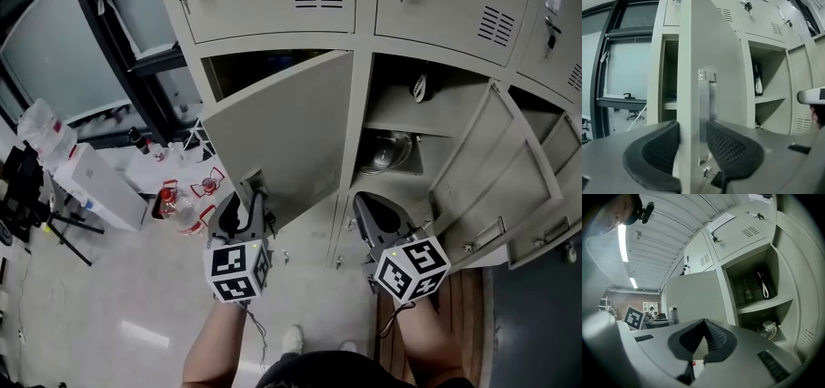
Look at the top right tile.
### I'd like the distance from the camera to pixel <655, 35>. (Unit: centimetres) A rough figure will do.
22 centimetres.

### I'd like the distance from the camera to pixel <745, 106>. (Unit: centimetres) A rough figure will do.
28 centimetres.

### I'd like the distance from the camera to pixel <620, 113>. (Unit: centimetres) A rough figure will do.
104 centimetres.

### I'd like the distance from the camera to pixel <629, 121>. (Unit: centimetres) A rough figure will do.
107 centimetres.

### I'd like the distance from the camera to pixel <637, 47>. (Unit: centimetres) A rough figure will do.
85 centimetres.

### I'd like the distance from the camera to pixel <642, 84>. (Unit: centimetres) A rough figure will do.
90 centimetres.

